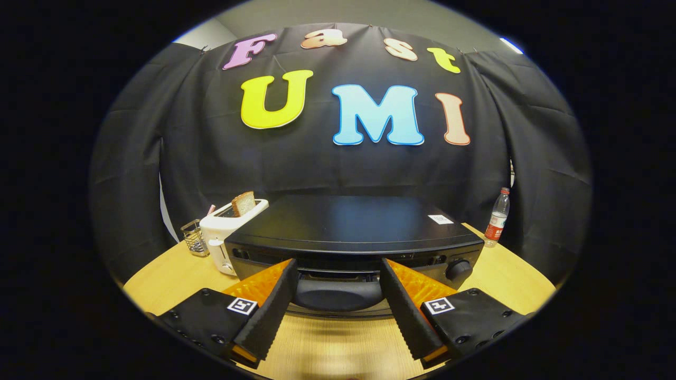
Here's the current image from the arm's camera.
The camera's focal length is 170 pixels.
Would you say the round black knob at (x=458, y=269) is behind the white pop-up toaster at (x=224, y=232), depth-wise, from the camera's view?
No.

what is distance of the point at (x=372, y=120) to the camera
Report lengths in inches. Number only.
22.6

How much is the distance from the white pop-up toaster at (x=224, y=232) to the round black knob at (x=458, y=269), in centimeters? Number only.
37.3

